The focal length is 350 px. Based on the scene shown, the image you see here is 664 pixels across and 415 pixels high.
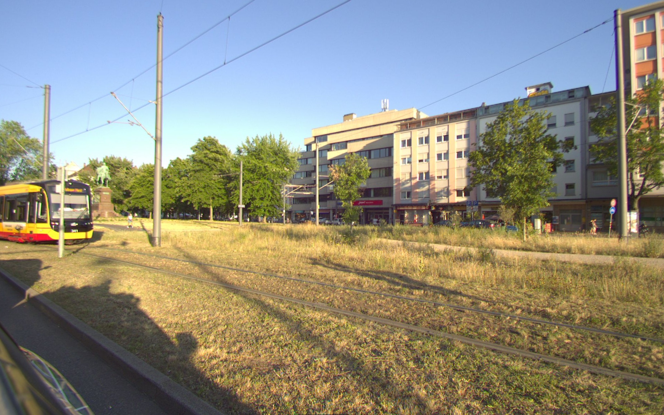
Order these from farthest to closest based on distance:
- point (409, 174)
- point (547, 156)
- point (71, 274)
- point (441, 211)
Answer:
point (409, 174), point (441, 211), point (547, 156), point (71, 274)

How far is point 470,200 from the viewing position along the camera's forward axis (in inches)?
2063

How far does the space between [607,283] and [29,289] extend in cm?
1211

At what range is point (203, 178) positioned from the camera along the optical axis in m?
64.4

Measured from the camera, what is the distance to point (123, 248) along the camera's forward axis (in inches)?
675

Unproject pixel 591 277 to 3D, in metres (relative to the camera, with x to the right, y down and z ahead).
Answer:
(6.58, 1.72, 8.57)

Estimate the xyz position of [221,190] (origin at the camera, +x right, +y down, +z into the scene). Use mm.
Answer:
(-20268, -3043, 66674)

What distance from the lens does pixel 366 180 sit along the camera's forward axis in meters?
17.7

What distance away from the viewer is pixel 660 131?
93.4 ft

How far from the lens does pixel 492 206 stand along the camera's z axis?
163 ft

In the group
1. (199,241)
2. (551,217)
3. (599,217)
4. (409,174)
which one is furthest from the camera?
(409,174)

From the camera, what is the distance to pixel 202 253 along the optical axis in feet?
46.7

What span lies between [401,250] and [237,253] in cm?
666

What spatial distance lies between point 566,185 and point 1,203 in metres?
55.6

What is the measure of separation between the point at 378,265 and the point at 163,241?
14.7 m

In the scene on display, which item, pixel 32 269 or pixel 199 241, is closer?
pixel 32 269

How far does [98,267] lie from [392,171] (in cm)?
6284

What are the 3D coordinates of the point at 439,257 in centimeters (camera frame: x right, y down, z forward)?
(410, 182, 1258)

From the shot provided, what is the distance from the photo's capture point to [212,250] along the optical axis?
51.2 feet

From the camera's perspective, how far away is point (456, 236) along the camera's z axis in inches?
797

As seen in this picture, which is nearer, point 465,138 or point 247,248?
point 247,248

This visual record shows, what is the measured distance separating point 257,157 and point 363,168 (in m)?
46.5

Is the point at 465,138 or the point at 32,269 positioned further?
the point at 465,138
